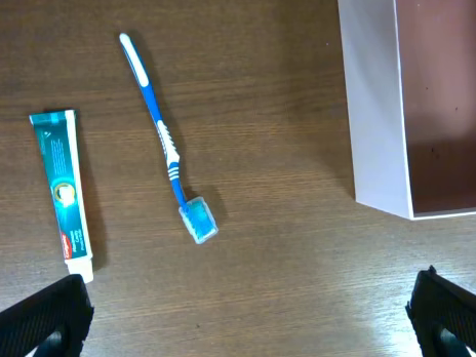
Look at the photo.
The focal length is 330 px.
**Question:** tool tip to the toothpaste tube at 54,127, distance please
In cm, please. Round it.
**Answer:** 25 centimeters

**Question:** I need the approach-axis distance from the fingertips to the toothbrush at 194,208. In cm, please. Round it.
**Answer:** 18 centimeters

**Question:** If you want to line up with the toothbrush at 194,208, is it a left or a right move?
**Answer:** left

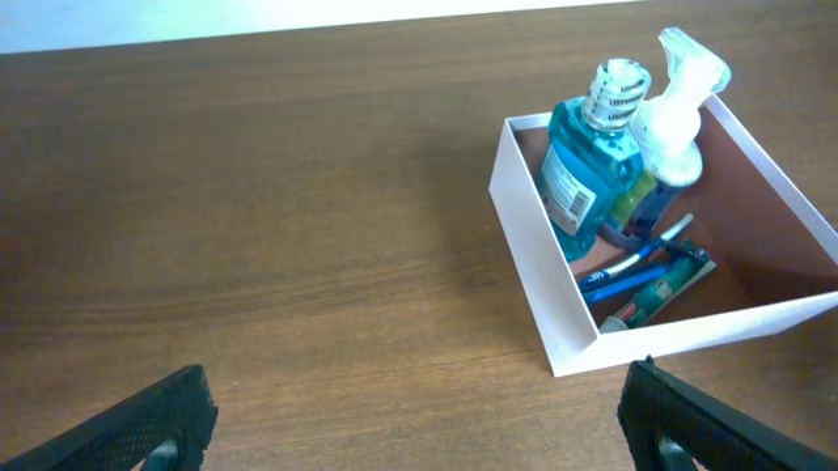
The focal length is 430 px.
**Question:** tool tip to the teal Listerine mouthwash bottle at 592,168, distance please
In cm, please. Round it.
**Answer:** 24 centimeters

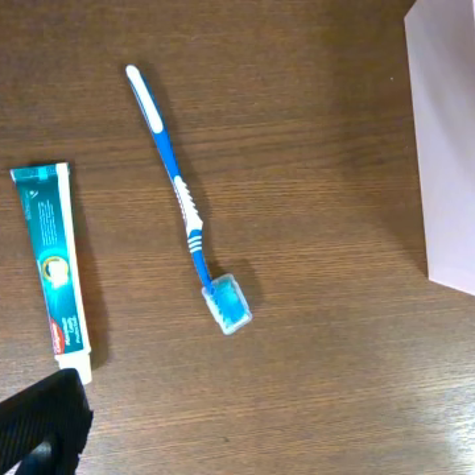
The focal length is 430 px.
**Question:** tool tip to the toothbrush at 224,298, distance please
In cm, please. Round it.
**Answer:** 20 centimeters

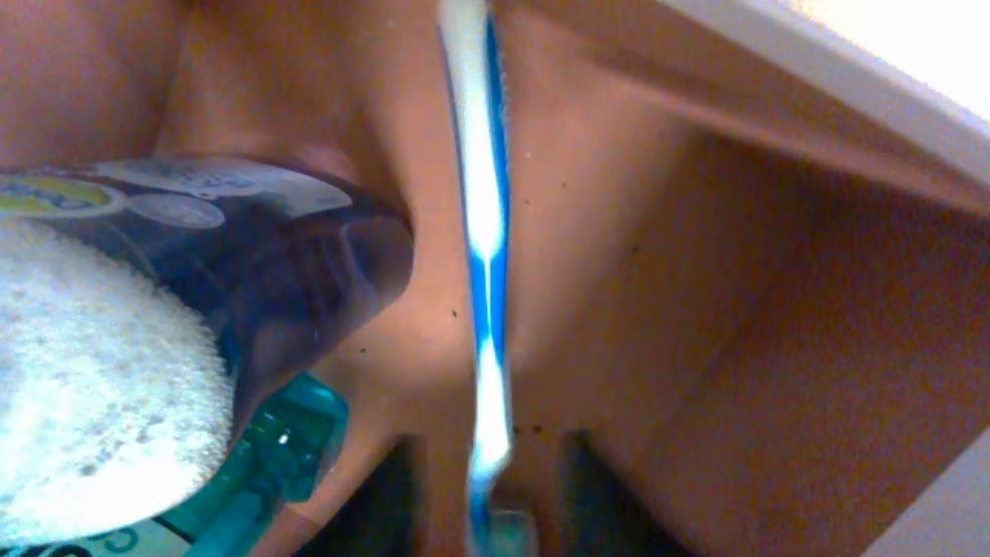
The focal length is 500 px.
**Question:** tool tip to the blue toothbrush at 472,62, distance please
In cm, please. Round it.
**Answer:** 10 centimeters

